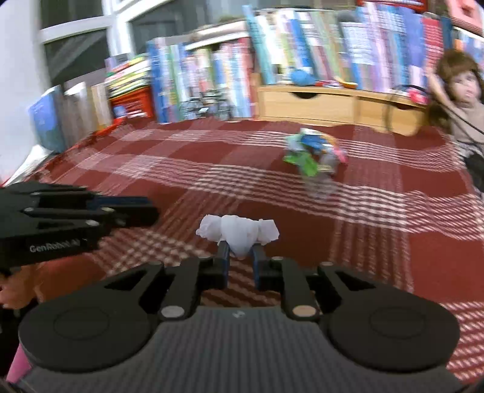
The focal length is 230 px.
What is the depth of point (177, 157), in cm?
41.7
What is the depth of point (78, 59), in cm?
68.9
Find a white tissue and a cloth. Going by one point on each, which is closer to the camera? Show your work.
White tissue: at (241, 232), depth ≈ 13.7 cm
Cloth: at (400, 217), depth ≈ 20.9 cm
Compare the depths: 13.7 < 20.9
Answer: white tissue
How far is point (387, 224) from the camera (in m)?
0.207
